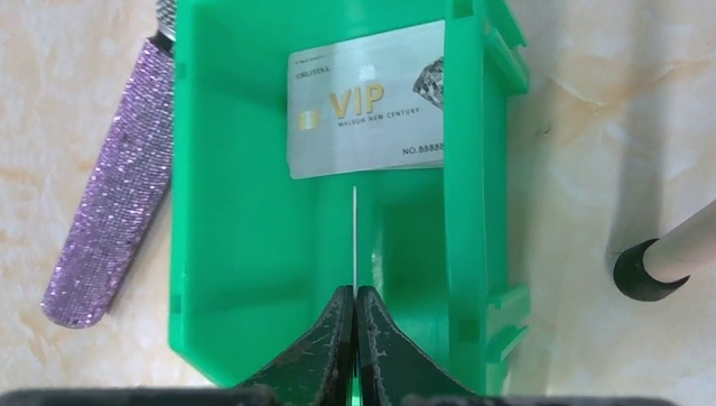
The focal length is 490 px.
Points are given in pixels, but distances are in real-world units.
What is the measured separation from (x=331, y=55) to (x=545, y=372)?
0.532ft

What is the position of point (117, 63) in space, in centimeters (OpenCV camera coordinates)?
(-16.4, -9.5, 33.7)

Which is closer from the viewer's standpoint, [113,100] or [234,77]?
[234,77]

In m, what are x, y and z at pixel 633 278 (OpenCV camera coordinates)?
(0.094, 0.026, 0.161)

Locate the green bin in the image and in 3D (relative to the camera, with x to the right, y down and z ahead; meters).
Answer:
[231,248], at (-0.051, 0.019, 0.198)

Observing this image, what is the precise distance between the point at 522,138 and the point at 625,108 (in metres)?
0.039

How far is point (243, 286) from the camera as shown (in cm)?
20.3

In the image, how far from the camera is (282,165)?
0.225 metres

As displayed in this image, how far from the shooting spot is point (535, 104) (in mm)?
200

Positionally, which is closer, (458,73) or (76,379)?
(458,73)

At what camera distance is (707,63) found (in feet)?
0.565

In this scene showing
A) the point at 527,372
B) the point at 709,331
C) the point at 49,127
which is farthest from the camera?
the point at 49,127

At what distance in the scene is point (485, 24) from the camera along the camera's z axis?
138 mm

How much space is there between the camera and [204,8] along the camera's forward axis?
18.9 cm

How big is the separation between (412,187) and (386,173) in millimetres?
15

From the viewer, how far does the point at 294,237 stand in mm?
229

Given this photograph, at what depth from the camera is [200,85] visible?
7.46 inches

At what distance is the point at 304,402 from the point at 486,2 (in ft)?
0.395
